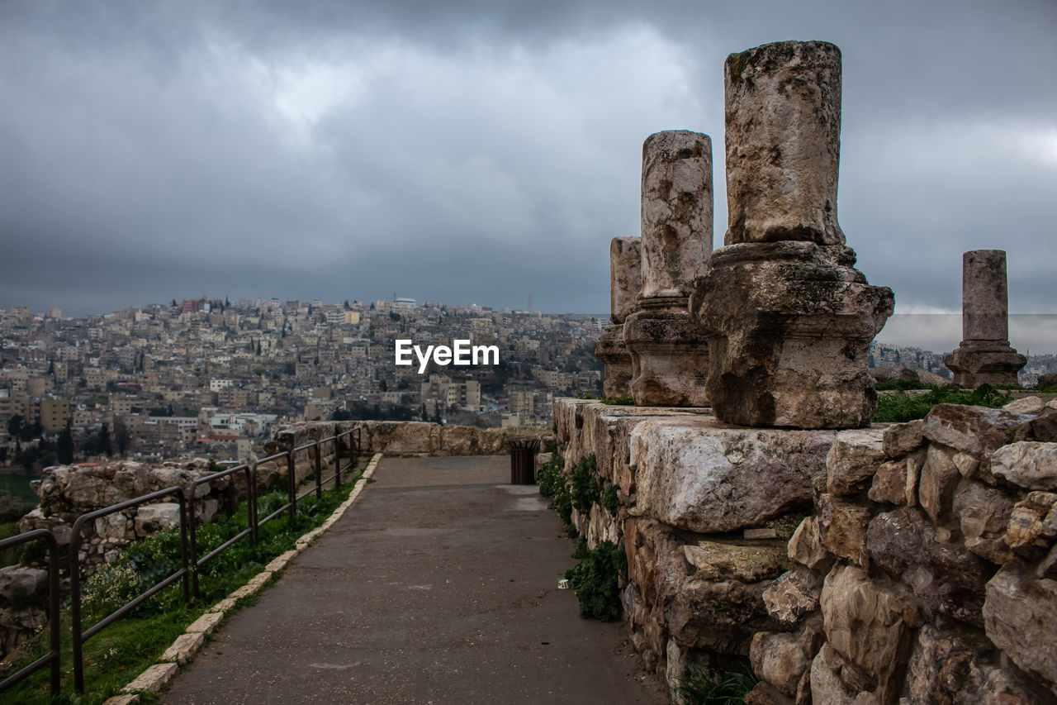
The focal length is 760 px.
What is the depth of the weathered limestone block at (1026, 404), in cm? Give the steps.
Endpoints: (1003, 406), (1044, 405)
Actual span ≈ 11.6 cm
Apparent span = √((1044 - 1003)² + (406 - 405)²) = 41 px
Depth = focal length × actual span / apparent span = 760 × 11.6 / 41 = 215.0 cm
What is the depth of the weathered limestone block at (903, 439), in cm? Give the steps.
Endpoints: (883, 438), (924, 438)
Actual span ≈ 12.4 cm
Apparent span = 924 - 883 = 41 px
Depth = focal length × actual span / apparent span = 760 × 12.4 / 41 = 229.9 cm
